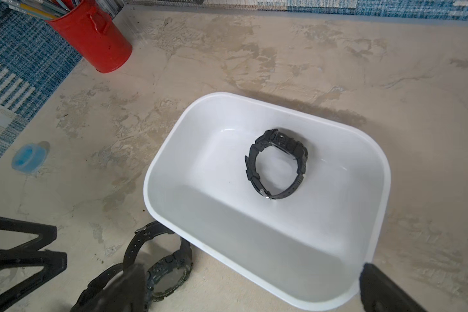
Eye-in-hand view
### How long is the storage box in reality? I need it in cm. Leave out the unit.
25.4

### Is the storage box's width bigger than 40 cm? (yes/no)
no

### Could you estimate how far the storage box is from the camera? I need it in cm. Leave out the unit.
27.8

